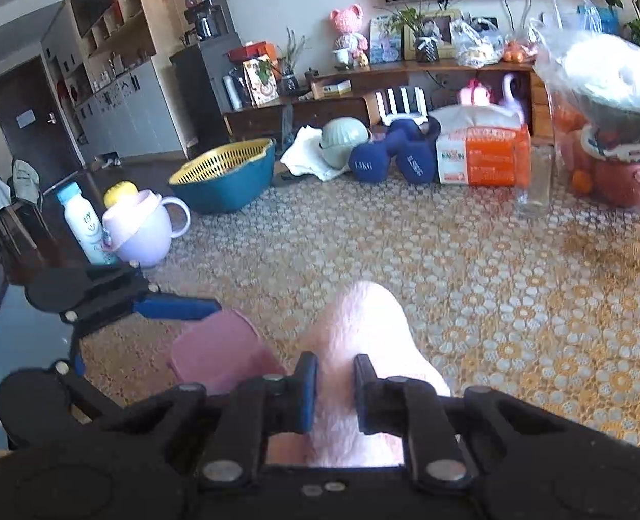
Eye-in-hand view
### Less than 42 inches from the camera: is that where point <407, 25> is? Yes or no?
no

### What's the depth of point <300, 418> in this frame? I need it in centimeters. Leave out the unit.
9.2

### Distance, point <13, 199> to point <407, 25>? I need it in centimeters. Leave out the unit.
318.7

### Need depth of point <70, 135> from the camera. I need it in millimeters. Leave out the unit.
4038

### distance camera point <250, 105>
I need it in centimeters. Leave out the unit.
244.5

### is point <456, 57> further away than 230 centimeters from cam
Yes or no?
no

